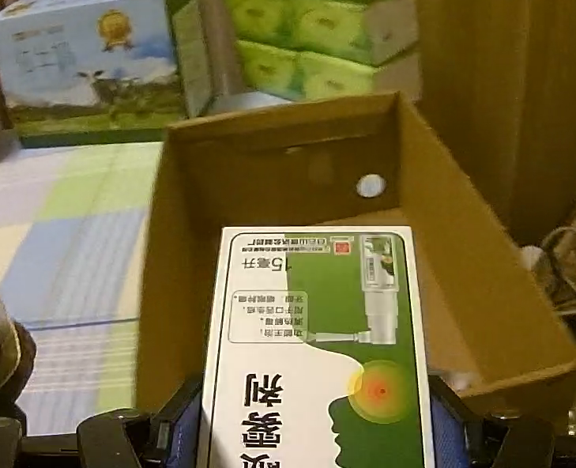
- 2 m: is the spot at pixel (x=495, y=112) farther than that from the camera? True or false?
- False
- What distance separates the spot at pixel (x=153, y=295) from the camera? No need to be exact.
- 0.35 m
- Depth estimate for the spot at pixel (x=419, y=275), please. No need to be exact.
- 0.51 m
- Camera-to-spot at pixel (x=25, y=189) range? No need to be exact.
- 0.71 m
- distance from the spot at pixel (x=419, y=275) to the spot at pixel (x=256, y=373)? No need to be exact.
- 0.40 m
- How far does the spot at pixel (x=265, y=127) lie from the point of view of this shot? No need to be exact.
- 0.51 m
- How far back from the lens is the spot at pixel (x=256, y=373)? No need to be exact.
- 0.13 m
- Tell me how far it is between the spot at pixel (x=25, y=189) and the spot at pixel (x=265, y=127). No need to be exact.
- 0.38 m
